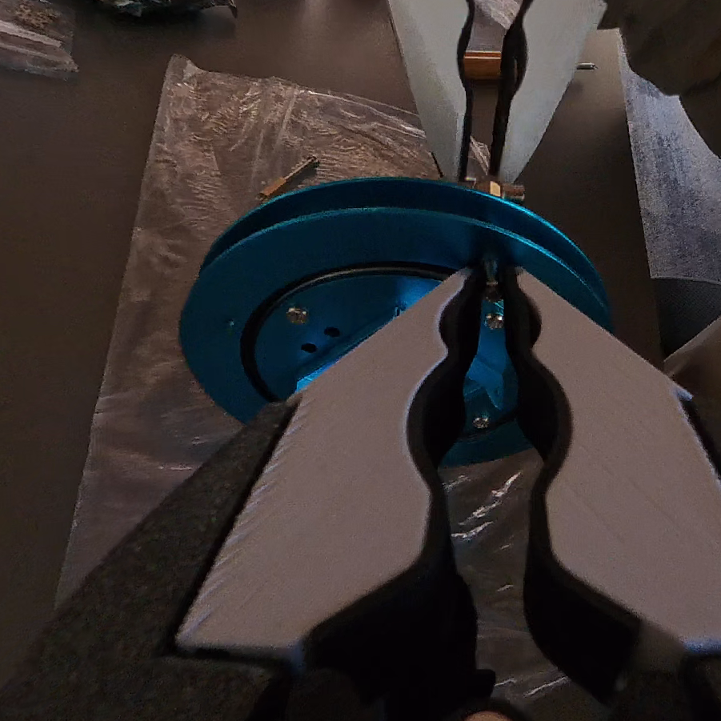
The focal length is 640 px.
As far as I can tell, pixel [192, 81] is thirty-four centimetres from the camera.
Seen from the camera, pixel [12, 422] lies at a depth of twenty-two centimetres.
As far as I can tell, pixel [314, 125] is thirty-four centimetres from the camera.
